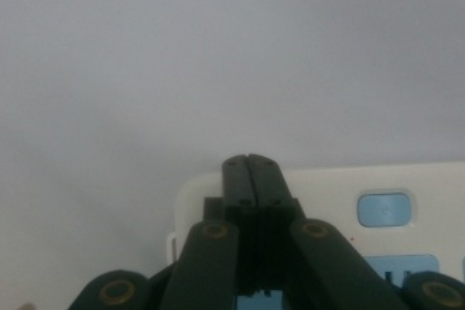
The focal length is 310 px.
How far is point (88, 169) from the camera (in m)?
0.144
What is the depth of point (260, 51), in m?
0.141
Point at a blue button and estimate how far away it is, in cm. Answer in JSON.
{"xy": [385, 208], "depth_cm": 10.8}
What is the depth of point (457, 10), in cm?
13.6
